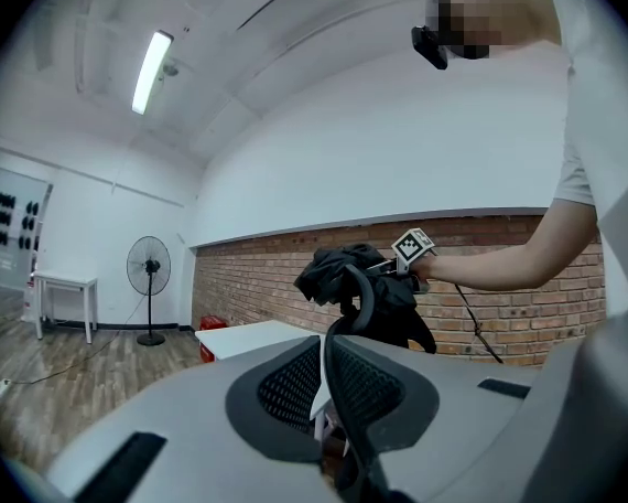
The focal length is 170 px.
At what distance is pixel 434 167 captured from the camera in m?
0.658

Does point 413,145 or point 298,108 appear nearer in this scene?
point 413,145

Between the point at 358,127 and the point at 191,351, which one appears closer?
the point at 358,127

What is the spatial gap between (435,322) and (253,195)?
164.9 cm

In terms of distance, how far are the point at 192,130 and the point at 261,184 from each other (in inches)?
78.28

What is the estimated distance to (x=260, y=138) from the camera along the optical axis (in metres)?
1.683

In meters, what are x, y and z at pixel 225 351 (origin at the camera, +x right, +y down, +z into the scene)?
(-0.394, 0.434, 0.618)

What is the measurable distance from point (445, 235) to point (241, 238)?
1.592 meters

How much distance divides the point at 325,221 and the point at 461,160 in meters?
0.794

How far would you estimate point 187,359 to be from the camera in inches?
59.02

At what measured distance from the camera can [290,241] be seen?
127.3cm

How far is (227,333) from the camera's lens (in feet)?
2.700

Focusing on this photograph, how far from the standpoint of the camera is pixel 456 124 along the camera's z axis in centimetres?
59.9

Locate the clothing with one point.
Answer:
(338, 268)

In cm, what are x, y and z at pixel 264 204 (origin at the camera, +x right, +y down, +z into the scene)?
(-40.9, -39.0, 133.9)

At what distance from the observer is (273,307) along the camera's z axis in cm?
124.3

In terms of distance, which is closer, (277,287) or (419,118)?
(419,118)

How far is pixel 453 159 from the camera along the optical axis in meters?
0.607
